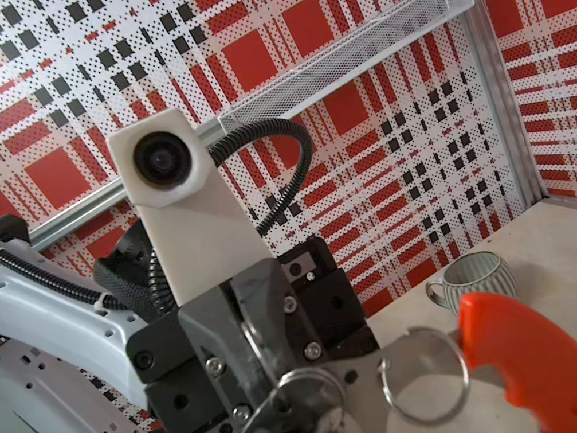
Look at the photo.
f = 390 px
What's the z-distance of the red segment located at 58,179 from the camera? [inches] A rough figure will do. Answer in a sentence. The red segment located at 58,179 appears at a camera distance of 25 inches.
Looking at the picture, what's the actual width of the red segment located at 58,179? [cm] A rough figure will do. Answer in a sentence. The real-world width of the red segment located at 58,179 is close to 7 centimetres.
